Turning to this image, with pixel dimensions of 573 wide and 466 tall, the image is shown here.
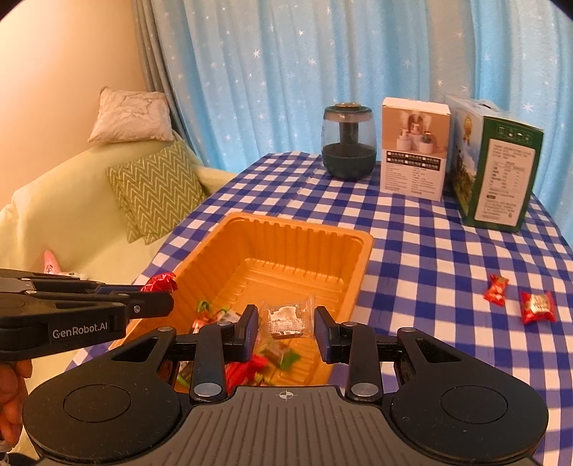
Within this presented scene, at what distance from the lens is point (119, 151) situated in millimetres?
1027

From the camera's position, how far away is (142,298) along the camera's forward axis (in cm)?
15.5

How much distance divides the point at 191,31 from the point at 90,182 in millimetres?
828

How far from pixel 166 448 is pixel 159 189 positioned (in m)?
1.21

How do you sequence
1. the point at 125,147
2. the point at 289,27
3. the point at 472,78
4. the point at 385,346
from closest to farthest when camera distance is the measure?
the point at 385,346 < the point at 472,78 < the point at 289,27 < the point at 125,147

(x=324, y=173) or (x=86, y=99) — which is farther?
(x=86, y=99)

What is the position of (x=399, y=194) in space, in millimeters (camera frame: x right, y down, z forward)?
(233, -111, 508)

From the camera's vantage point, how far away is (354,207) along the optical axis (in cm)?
49.0

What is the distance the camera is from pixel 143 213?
1.05m

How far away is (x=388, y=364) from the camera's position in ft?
0.77

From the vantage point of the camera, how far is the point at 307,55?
70.7 cm

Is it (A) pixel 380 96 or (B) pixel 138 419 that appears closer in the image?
(B) pixel 138 419

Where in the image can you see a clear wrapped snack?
(286, 317)

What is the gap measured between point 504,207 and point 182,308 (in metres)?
0.53

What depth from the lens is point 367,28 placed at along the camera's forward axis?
53.4 cm

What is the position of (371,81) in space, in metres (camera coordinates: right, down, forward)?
(0.249, -0.486, 0.647)

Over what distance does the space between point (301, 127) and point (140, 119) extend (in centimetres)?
78.6

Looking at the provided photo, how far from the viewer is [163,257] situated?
43.1cm
